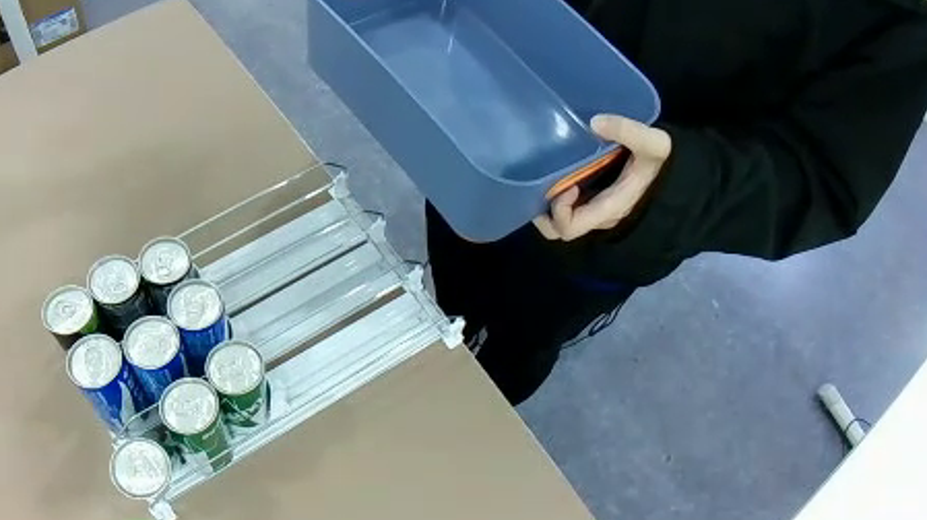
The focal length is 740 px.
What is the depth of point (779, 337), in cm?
189.0
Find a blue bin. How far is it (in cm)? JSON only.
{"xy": [473, 73], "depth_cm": 65.6}
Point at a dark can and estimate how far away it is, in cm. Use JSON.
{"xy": [71, 318], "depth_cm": 66.3}
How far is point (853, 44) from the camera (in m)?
0.495
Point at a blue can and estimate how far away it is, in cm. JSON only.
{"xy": [153, 349], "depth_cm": 64.0}
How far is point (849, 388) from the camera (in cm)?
184.1
